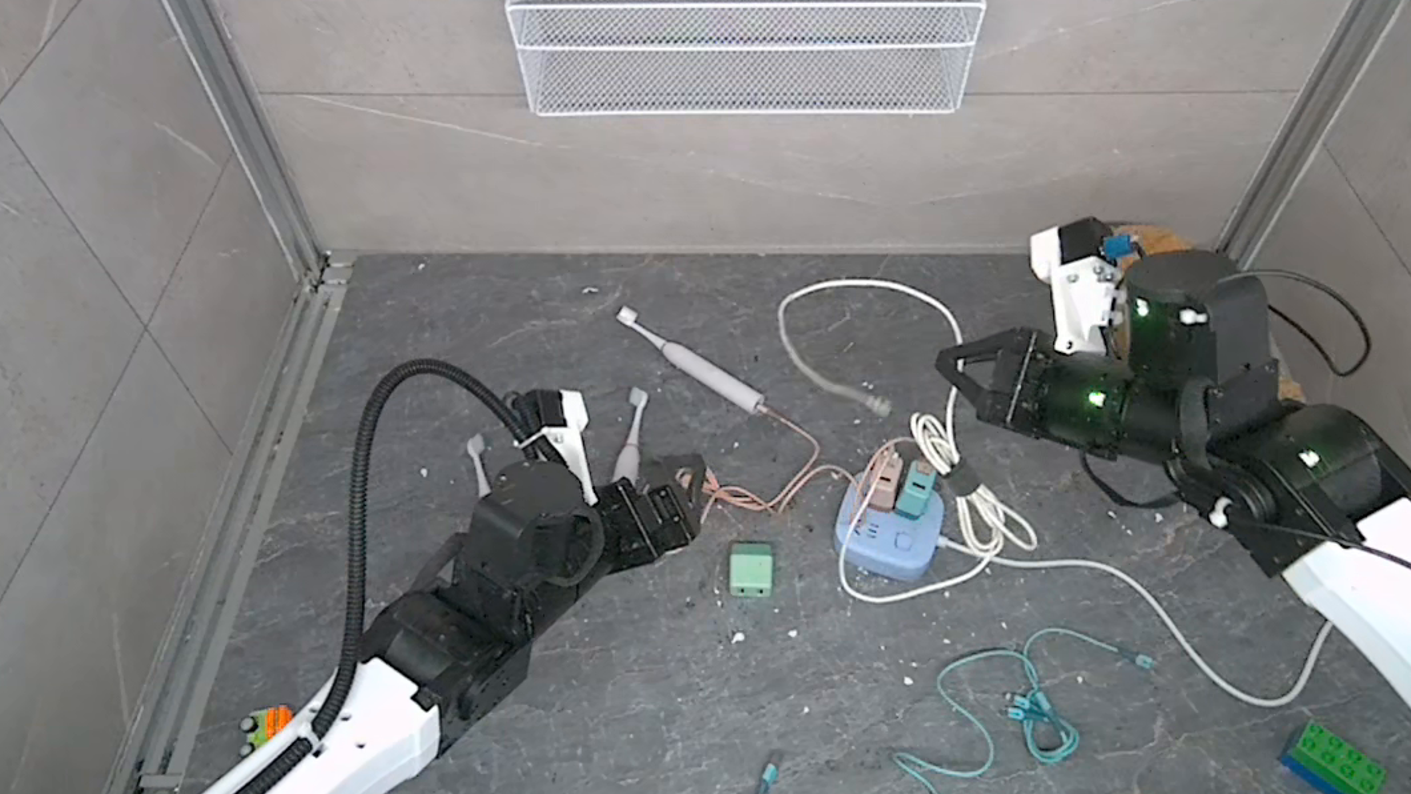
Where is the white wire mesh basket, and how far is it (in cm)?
(807, 39), 90.0 cm
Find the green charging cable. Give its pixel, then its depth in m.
(1102, 641), 0.913 m
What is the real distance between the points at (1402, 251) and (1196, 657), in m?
0.475
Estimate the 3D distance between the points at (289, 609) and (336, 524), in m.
0.094
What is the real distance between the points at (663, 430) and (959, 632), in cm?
36.9
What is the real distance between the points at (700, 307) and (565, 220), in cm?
20.9
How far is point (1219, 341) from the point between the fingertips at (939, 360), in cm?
23.0
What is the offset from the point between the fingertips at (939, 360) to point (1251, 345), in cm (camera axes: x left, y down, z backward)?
-12.3, -1.2, 19.5
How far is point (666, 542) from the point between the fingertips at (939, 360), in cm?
24.0
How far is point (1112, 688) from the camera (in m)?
0.888
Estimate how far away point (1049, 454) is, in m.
1.050
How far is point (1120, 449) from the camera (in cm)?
58.3
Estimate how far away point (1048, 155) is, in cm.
114.8
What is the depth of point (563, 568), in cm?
62.1
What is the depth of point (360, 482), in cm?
57.7
